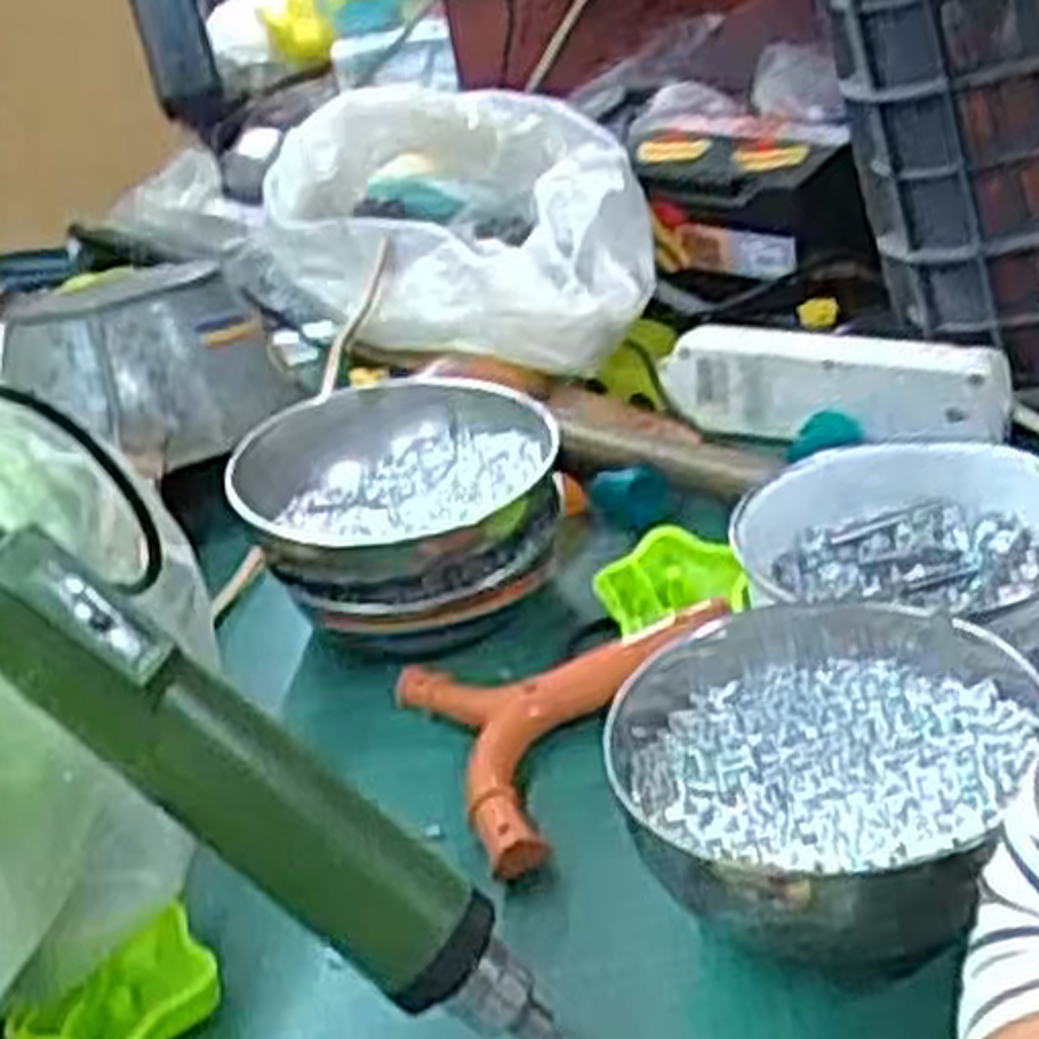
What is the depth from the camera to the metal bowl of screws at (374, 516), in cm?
72.1
